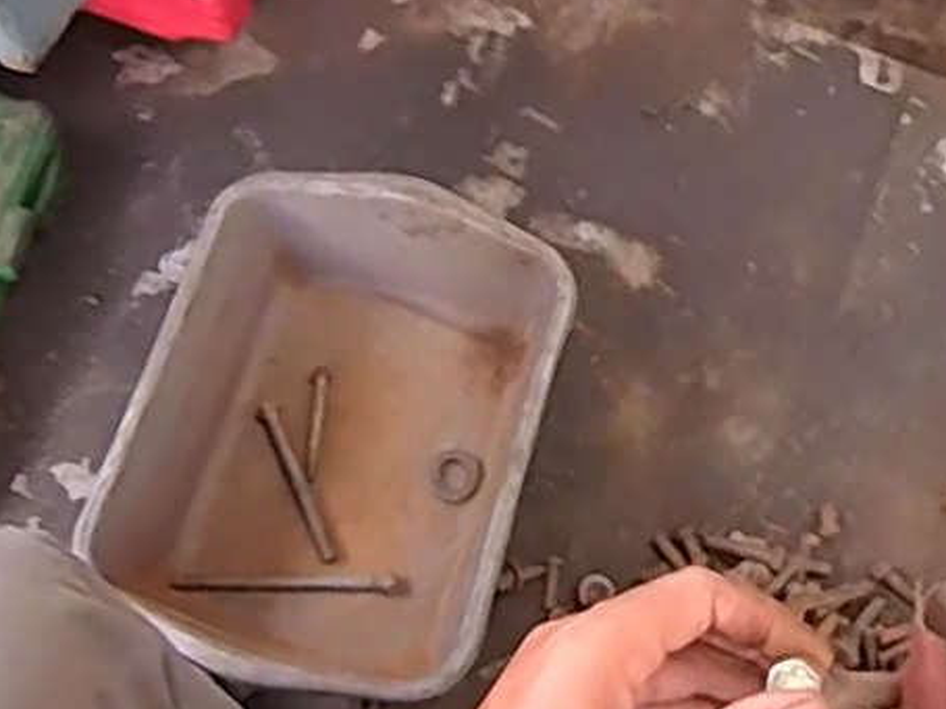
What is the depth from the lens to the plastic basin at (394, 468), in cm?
86.7
